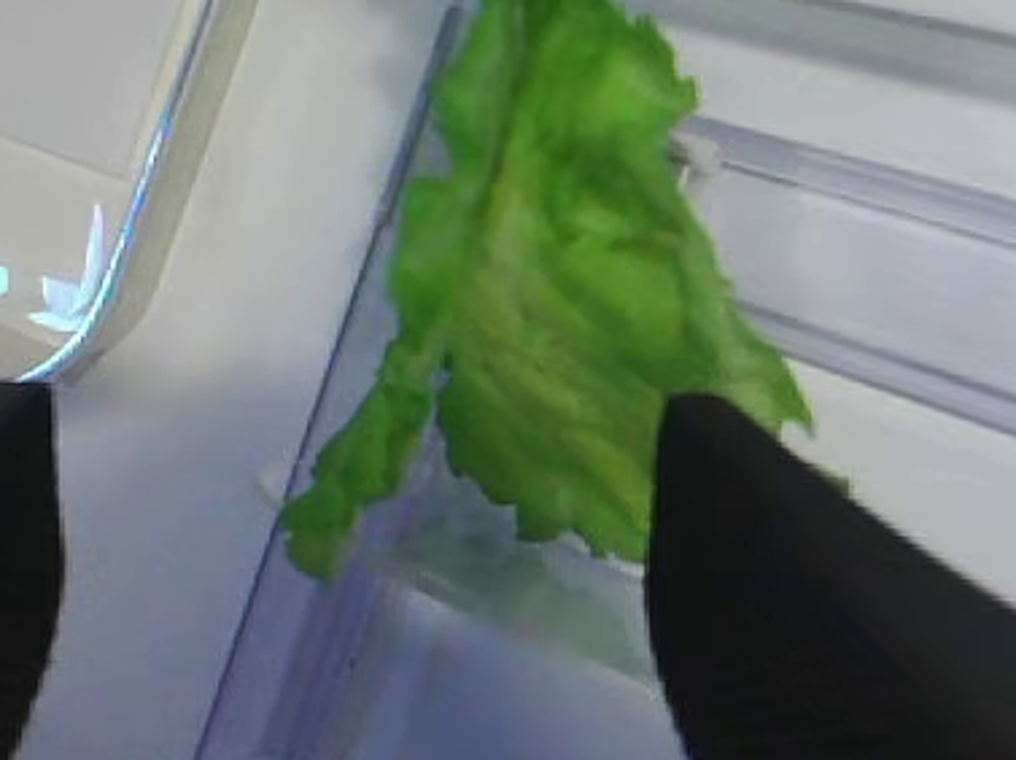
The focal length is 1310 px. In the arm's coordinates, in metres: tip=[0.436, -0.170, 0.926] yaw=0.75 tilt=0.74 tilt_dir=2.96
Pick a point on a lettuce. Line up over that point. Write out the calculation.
Lettuce: pixel (561, 295)
Where the gripper would land: (614, 451)
Gap right in the picture ≈ 0.003 m
Gap up in the picture ≈ 0.019 m
Picture right, in the arm's axes = (cos(yaw), sin(yaw)) = (cos(0.75), sin(0.75)) = (0.732, 0.682)
Picture up, in the arm's axes = (-sin(yaw), cos(yaw)) = (-0.682, 0.732)
Move = gap right · picture right + gap up · picture up = 0.003 · (0.732, 0.682) + 0.019 · (-0.682, 0.732) = (-0.011, 0.016) m
New position = tip + move = (0.436, -0.170) + (-0.011, 0.016) = (0.425, -0.154) m
Distance to move = √((-0.011)² + 0.016²) = 0.019 m
Lined up already (within 0.02 m)? 0.019 < 0.02, so yes
